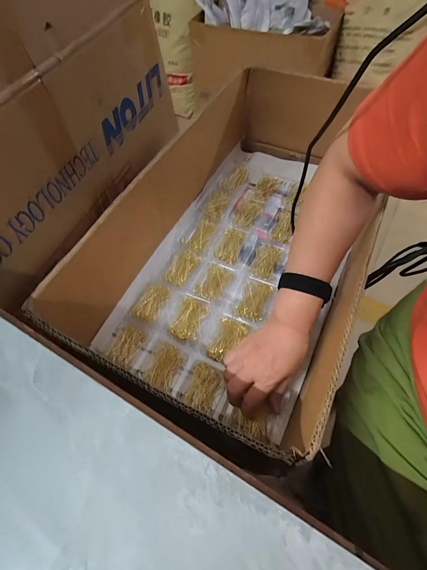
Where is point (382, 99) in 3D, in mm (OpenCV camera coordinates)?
(143, -156, 259)

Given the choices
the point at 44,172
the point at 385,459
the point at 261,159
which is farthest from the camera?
the point at 261,159

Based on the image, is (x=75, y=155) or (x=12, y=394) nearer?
(x=12, y=394)

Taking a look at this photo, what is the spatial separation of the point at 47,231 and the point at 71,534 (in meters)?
0.394

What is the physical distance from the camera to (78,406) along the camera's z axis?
0.203 meters

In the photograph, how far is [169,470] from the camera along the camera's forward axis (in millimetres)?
183

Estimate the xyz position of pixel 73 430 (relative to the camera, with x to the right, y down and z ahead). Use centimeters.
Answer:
(-8.9, 9.3, 19.6)

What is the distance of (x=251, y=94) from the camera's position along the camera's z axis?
25.02 inches

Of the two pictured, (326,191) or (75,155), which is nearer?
(326,191)

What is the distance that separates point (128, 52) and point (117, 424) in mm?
623

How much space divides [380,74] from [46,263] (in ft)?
5.227

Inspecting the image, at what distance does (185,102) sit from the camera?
1959mm

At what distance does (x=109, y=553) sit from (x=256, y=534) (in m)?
0.078

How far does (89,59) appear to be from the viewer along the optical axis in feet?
1.611

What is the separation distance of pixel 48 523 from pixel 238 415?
0.915ft

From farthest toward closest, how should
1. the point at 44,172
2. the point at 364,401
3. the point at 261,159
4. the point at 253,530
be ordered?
the point at 261,159 > the point at 44,172 > the point at 364,401 > the point at 253,530

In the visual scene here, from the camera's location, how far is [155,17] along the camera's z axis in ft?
5.443

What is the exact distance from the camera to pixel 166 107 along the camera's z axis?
0.681 metres

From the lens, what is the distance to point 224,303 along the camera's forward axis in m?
0.525

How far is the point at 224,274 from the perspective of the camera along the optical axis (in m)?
0.555

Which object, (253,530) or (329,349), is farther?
(329,349)

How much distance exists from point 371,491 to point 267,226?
44.4cm

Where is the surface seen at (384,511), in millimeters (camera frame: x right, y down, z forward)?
(168, 222, 304)
